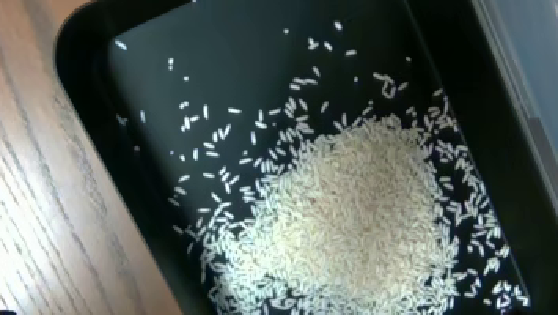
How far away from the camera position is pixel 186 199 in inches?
10.32

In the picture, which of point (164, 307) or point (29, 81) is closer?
point (29, 81)

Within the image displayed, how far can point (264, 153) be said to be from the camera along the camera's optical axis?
0.266 m

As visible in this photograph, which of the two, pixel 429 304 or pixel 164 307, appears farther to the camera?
pixel 429 304

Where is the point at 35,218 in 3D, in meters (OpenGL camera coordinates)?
(-0.124, -0.031, -0.253)

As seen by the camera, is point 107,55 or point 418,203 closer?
point 107,55

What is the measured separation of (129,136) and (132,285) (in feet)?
0.258

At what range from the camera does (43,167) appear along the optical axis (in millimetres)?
252

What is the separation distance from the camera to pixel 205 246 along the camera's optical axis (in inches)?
10.48

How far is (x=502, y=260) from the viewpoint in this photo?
0.987 ft

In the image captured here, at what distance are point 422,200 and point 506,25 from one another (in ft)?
0.349

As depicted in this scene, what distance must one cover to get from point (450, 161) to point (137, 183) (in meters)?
0.170

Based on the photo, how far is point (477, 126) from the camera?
0.922 ft

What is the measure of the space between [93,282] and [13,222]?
1.99 inches

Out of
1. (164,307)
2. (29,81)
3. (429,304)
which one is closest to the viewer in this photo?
(29,81)

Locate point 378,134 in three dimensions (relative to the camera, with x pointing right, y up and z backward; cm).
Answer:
(5.3, 1.2, -27.8)

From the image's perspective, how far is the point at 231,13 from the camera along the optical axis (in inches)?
10.13

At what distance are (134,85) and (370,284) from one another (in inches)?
6.48

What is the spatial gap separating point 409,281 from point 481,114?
0.099m

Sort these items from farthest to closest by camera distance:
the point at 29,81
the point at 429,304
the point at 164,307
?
the point at 429,304 → the point at 164,307 → the point at 29,81

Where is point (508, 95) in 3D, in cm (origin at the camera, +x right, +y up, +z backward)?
(11.3, 3.1, -25.6)

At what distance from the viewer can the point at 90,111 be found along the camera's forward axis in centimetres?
24.3

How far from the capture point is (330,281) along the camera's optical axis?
0.279m
